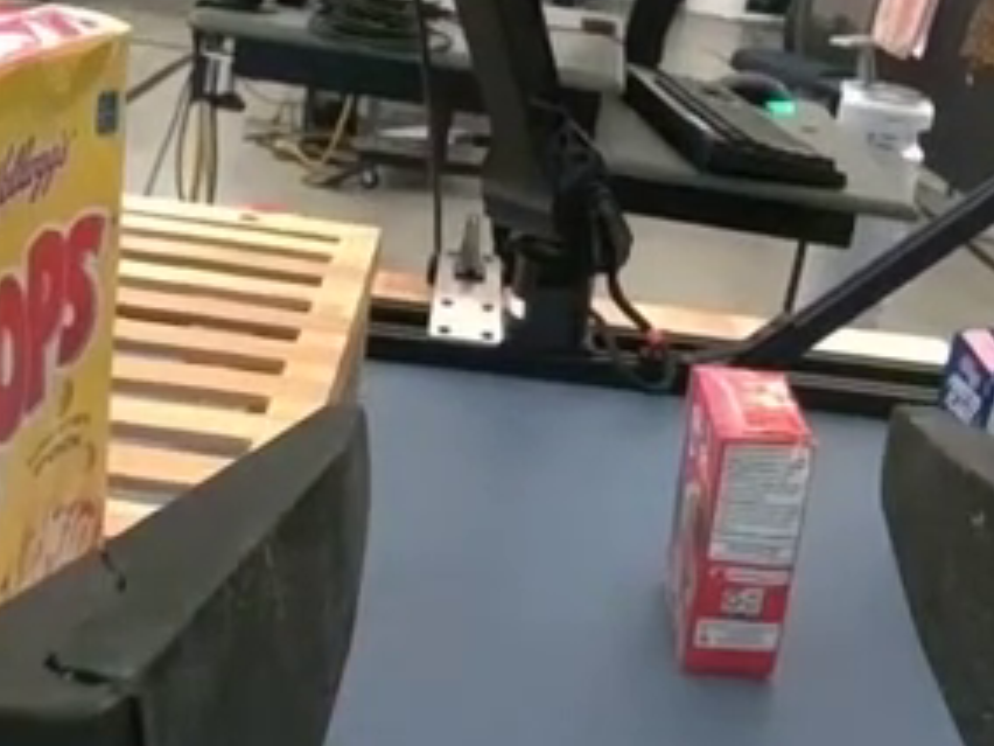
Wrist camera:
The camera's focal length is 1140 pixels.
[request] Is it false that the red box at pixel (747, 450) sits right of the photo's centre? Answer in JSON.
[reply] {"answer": "no"}
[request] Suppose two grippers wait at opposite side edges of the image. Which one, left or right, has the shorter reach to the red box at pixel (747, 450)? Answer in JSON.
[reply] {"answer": "right"}
